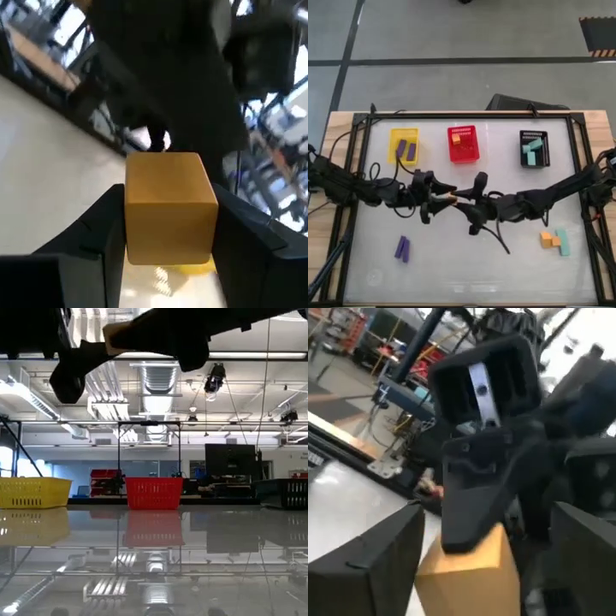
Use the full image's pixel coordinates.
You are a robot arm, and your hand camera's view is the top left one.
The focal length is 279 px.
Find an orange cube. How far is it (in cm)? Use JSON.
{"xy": [167, 205], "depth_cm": 8.1}
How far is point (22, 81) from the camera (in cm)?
44.5
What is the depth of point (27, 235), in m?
0.29
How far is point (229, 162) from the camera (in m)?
0.14
